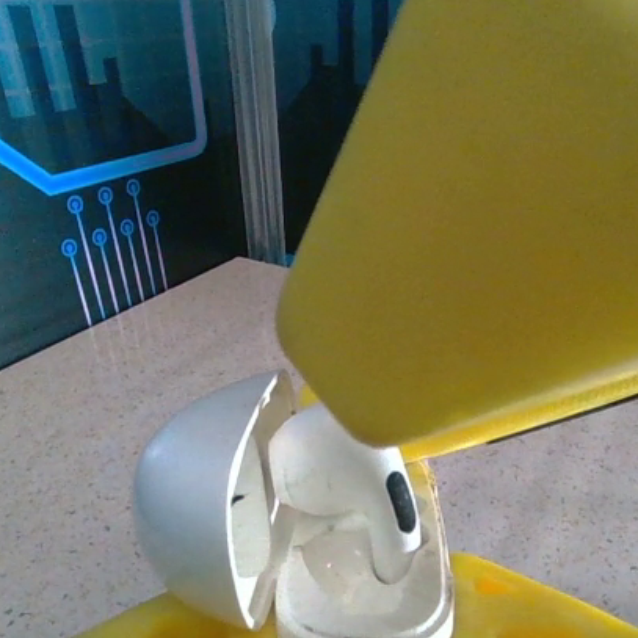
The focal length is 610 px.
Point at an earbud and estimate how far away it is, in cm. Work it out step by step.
Pixel: (325, 474)
Edge pixels: (280, 428), (420, 539)
Apparent size = sqrt((420 - 280)**2 + (539 - 428)**2) = 179 px
True size ~ 2.3 cm
Depth = focal length * true size / apparent size = 610 * 2.3 / 179 = 7.8 cm
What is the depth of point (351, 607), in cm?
6.4
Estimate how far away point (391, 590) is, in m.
0.067
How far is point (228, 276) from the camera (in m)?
0.763
